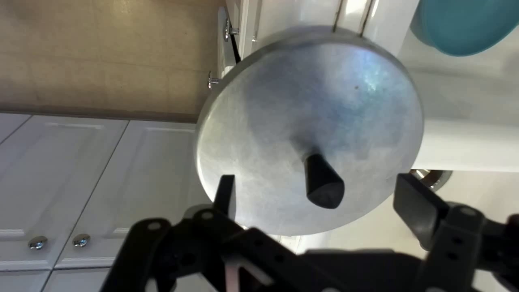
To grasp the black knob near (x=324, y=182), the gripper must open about 2.1 cm.
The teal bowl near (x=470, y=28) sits 36.3 cm from the camera.
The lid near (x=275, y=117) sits 17.1 cm from the camera.
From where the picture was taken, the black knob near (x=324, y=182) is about 16.4 cm away.
